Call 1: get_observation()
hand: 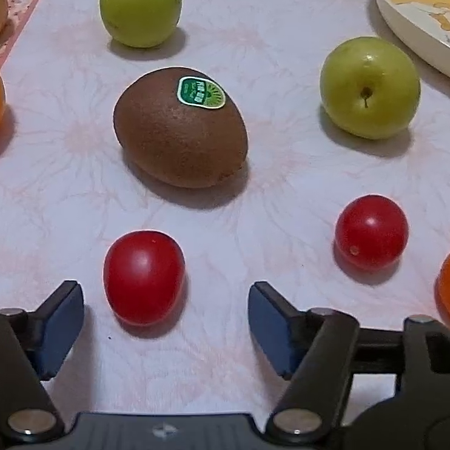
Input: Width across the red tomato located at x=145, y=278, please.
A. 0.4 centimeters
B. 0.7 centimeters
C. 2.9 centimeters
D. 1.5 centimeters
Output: C. 2.9 centimeters
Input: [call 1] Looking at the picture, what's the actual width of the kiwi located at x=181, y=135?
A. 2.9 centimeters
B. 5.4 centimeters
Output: B. 5.4 centimeters
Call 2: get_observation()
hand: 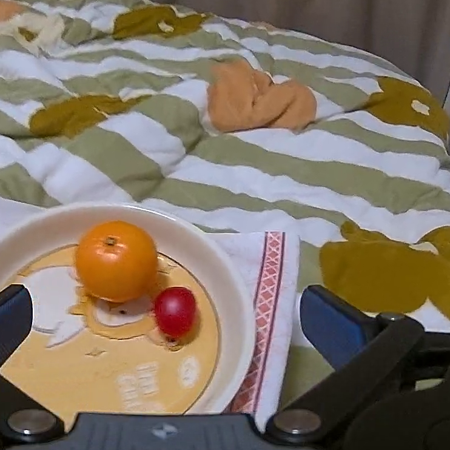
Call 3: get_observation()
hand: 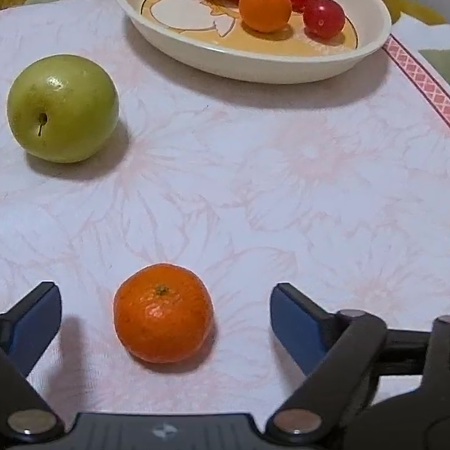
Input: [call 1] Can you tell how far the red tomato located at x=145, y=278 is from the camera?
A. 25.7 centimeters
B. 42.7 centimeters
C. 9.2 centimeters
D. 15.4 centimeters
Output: D. 15.4 centimeters
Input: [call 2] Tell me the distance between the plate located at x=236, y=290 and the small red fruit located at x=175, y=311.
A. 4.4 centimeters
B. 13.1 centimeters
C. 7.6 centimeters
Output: A. 4.4 centimeters
